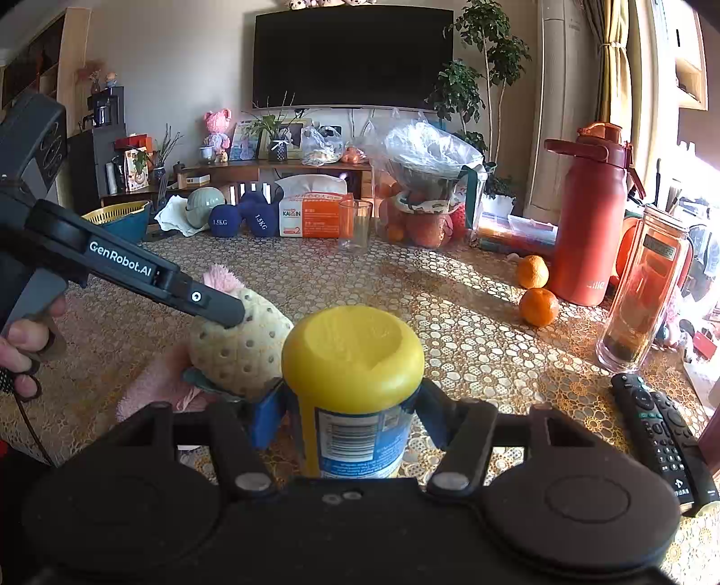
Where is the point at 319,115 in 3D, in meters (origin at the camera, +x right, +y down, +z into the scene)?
(-0.212, -1.173, 1.816)

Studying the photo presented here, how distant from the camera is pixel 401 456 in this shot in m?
0.137

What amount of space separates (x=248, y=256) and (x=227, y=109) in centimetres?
193.1

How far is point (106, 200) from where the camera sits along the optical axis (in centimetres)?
199.5

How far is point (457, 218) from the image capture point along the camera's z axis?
558 millimetres

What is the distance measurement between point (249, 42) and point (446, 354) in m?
2.333

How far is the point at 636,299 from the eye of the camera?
0.248 metres

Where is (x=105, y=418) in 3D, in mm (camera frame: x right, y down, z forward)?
(-207, 93, 210)

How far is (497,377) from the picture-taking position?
0.284 m

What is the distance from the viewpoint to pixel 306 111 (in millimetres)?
1803

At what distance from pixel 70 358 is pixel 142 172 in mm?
2422

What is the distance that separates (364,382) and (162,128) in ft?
9.033

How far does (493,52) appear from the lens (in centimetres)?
128.5

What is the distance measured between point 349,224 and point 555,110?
1.488 meters

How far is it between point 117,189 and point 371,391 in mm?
2815

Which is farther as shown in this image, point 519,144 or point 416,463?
point 519,144

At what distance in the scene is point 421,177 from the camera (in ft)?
1.679

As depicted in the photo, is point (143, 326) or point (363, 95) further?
point (363, 95)

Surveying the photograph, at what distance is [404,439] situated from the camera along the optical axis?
0.426 ft

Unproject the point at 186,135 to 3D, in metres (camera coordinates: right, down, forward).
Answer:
(-1.222, -1.250, 1.988)

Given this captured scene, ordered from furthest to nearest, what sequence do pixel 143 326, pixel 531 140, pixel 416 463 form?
pixel 531 140 → pixel 143 326 → pixel 416 463

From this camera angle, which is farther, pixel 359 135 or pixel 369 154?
pixel 359 135

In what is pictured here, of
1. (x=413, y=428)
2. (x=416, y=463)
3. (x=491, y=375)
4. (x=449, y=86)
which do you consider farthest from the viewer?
(x=449, y=86)
